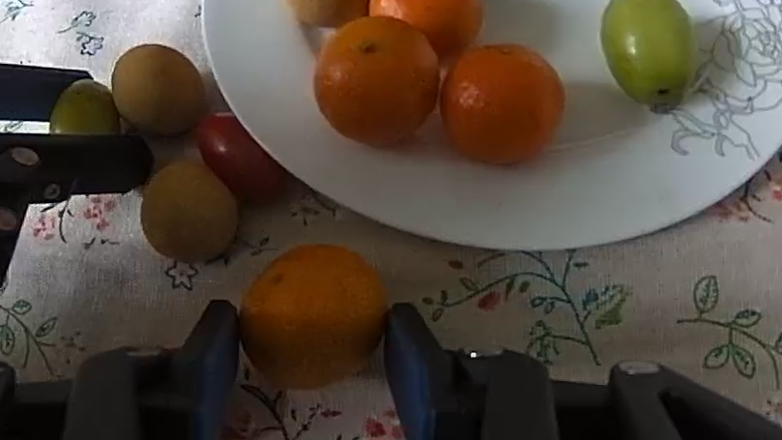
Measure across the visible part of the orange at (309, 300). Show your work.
True span ≈ 2.8 cm
Edge pixels: (294, 248), (334, 382)
Span in pixels = √((334 - 294)² + (382 - 248)²) = 140 px
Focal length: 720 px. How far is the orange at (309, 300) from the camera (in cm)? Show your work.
Depth = focal length · true span / span in pixels = 720 · 2.8 / 140 = 14.4 cm
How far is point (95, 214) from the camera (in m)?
0.22
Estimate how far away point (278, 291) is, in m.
0.14
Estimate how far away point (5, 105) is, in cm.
21.1
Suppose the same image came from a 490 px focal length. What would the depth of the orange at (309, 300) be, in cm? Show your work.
Depth = focal length · true span / span in pixels = 490 · 2.8 / 140 = 9.8 cm
